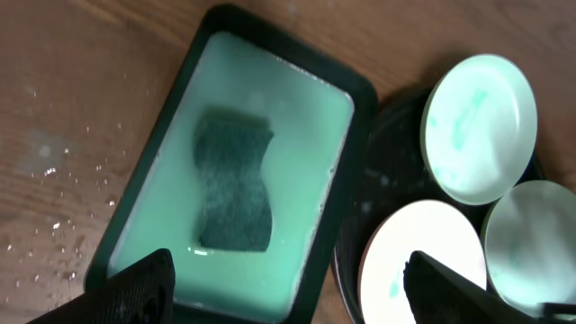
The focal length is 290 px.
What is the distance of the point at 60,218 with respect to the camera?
0.235 metres

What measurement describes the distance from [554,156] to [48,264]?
67.1 cm

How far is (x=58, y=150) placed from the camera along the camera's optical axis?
23.8 cm

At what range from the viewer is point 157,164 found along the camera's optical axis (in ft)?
0.849

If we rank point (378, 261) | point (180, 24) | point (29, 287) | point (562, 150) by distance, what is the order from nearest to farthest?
point (29, 287) < point (180, 24) < point (378, 261) < point (562, 150)

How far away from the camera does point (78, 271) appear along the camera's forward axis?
23.7 cm

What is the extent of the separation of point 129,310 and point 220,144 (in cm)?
19.5

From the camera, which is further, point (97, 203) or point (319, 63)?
point (319, 63)

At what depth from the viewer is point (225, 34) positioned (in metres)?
0.285

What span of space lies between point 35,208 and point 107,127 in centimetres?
8.3

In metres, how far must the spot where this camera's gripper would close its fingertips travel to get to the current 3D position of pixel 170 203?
0.196

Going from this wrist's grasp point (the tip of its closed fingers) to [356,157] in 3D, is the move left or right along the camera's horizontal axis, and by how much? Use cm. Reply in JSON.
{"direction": "right", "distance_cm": 7.5}

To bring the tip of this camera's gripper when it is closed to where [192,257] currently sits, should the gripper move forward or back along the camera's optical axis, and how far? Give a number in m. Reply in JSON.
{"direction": "forward", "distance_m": 0.168}

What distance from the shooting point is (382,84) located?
35.9cm

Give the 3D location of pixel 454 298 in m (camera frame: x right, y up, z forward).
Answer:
(0.039, -0.032, 0.068)

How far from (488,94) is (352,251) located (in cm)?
27.3

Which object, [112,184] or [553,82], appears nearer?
[112,184]

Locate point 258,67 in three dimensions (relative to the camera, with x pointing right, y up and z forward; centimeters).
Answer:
(-3.2, 9.7, 29.6)

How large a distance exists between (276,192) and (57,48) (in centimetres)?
22.7

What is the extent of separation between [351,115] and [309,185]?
0.312ft

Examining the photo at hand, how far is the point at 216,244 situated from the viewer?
0.815 ft

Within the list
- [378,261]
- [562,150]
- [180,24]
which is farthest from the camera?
[562,150]

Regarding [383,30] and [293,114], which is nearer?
[293,114]

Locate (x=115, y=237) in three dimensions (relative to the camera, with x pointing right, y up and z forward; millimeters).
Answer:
(-145, -62, 241)

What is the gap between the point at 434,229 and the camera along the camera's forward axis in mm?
361

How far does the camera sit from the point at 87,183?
243mm

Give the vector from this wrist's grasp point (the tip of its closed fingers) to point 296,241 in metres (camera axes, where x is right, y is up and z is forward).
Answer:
(0.008, -0.047, 0.202)
